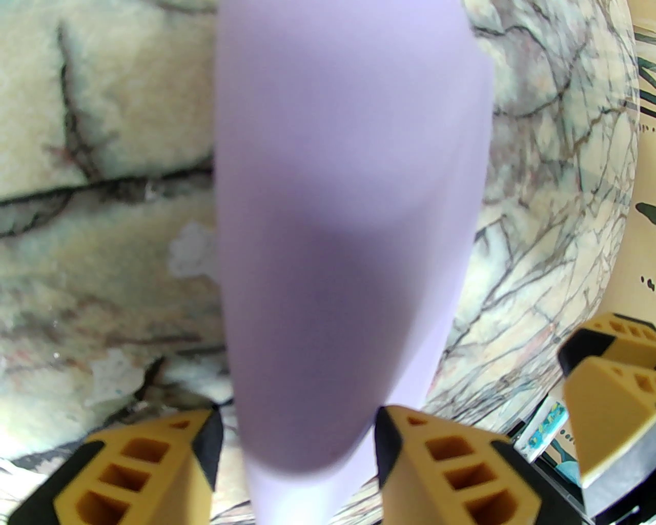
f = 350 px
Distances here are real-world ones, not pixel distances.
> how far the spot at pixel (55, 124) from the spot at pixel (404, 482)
Approx. 103 mm
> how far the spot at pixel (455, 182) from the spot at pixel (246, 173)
Approx. 57 mm
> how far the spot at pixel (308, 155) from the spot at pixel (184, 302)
Approx. 40 mm
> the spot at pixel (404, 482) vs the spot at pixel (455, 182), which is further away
The spot at pixel (455, 182)
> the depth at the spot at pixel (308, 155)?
Approx. 61 mm
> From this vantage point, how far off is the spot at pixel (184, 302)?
Approx. 72 mm
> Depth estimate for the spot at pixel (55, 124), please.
Approx. 46 mm
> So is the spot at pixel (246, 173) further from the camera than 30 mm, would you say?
Yes
